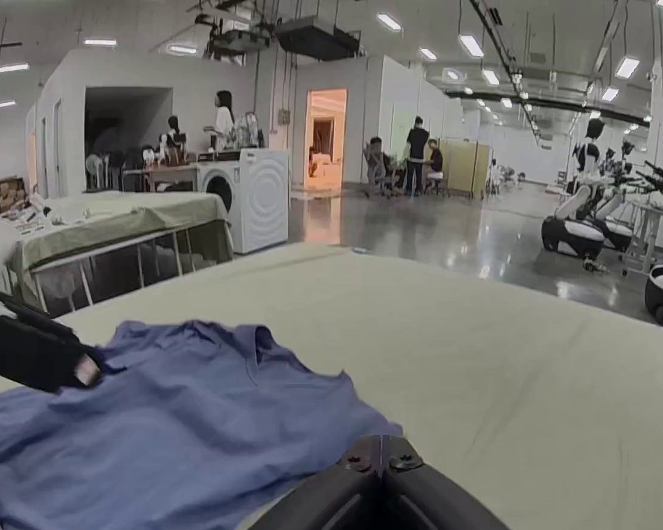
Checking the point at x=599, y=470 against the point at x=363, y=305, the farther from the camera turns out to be the point at x=363, y=305.
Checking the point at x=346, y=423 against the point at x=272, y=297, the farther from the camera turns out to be the point at x=272, y=297.
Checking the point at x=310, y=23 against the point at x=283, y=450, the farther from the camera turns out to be the point at x=310, y=23.
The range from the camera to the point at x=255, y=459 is 0.346 m.
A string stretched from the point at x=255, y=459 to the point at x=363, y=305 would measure 0.473 m.
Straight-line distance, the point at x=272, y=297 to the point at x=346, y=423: 0.459 m.
